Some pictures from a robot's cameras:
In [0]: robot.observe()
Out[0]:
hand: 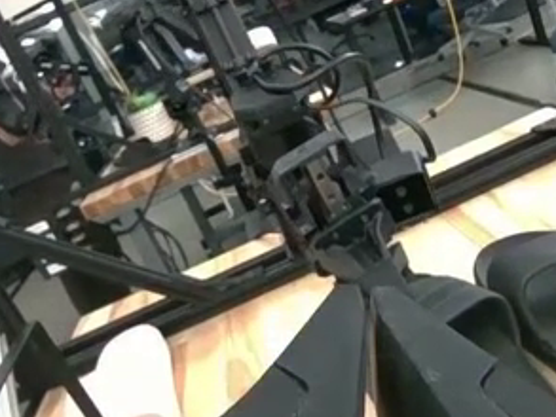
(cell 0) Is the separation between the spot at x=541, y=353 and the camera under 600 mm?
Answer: yes
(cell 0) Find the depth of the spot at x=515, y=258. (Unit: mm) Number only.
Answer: 396
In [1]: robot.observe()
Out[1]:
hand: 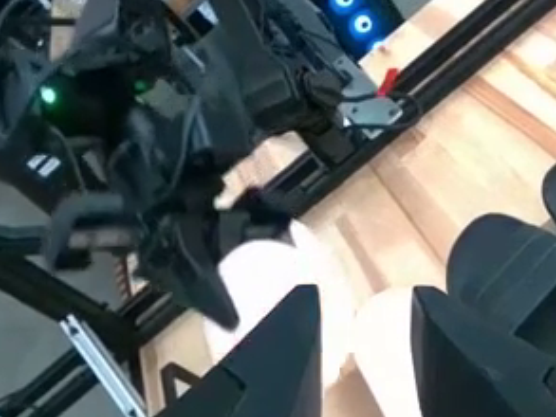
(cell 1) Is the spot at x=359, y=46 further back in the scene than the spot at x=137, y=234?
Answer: yes
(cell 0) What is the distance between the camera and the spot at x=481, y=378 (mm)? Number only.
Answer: 69
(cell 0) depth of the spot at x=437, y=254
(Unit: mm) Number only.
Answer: 644
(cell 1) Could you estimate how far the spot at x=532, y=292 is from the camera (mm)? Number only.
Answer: 389
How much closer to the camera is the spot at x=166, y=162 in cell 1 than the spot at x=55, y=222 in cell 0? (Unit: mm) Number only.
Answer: 1436
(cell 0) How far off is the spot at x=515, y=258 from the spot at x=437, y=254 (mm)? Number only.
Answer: 249
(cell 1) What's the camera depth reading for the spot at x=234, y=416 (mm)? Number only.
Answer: 63
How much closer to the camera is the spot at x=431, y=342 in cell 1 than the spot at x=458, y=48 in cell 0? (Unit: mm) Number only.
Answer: 4422
